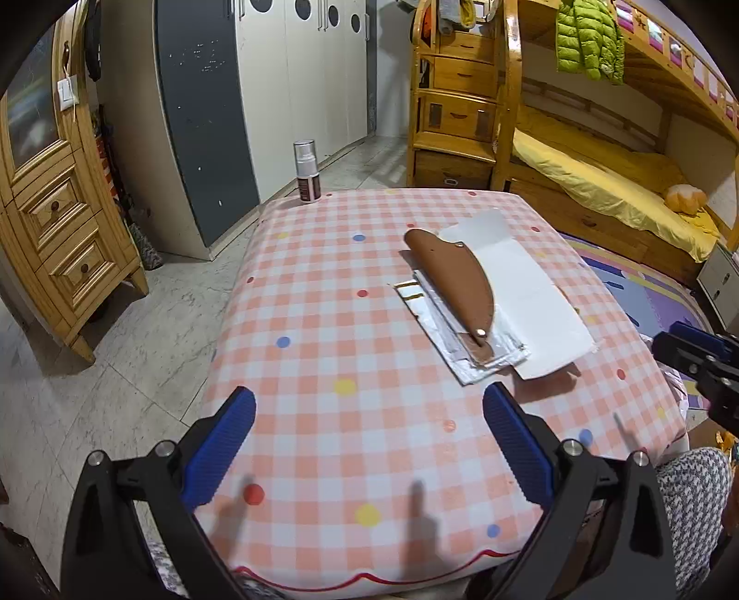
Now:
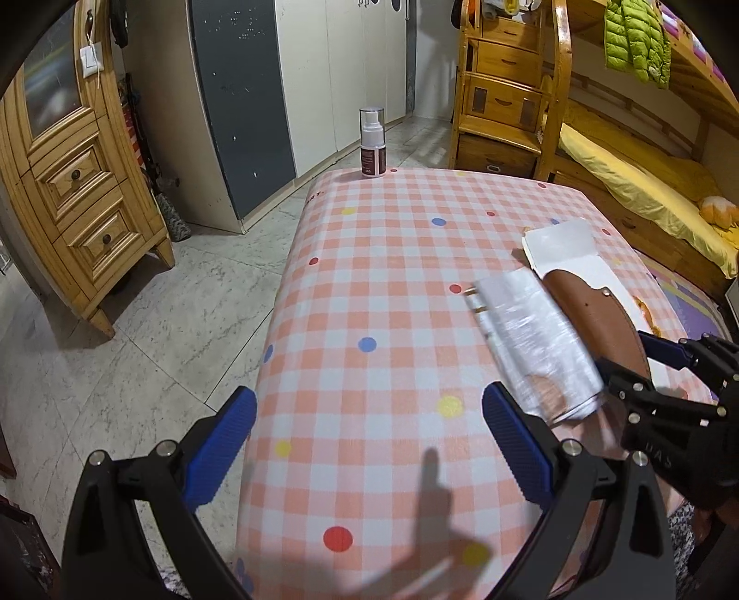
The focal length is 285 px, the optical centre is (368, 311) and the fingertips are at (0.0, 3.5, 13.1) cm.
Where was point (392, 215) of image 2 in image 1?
[319, 236]
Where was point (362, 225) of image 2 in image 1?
[292, 246]
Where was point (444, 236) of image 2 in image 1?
[362, 250]
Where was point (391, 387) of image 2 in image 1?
[299, 374]
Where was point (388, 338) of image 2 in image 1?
[300, 336]
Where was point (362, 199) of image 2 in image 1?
[296, 223]
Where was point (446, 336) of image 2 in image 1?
[348, 332]
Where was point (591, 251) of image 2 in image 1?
[503, 245]
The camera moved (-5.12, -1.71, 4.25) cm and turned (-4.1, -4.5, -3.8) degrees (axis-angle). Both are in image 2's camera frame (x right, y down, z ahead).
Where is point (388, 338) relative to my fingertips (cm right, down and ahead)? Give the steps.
Same point in image 1: (300, 336)
Lens distortion: small
Without the rotation = (300, 336) rotated by (4.1, 4.5, 3.8) degrees = (323, 312)
Disparity in x = 323 - 388 = -65 px
Pixels from centre = 323 - 368 = -45 px
Depth = (focal length · move right - pixels from centre · move ahead) / disparity = (285 · (-5.12) - (-45) · 4.25) / (-65) = (-1459.2 - (-191.25)) / (-65) = -1267.95 / (-65) = 19.5 cm
Right of the camera = (x - centre x) · depth / focal length = (388 - 368) · 19.5 / 285 = 1.4 cm
Down from the camera = (y - centre y) · depth / focal length = (338 - 311) · 19.5 / 285 = 1.8 cm
From the fingertips = (right, down, depth) - fingertips = (1.4, 1.8, 19.5) - (0.0, 3.5, 13.1) = (1.4, -1.7, 6.4) cm
Would closing now pinch that exact spot? no
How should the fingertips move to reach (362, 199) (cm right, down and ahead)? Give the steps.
Same point in image 1: (296, 223)
Lens distortion: too large to triangulate
Depth ≈ 31.0 cm
Right of the camera ≈ -0.7 cm
Down from the camera ≈ -13.0 cm
From the fingertips = (right, down, depth) - fingertips = (-0.7, -13.0, 31.0) - (0.0, 3.5, 13.1) = (-0.7, -16.5, 17.9) cm
Would closing now pinch that exact spot? no
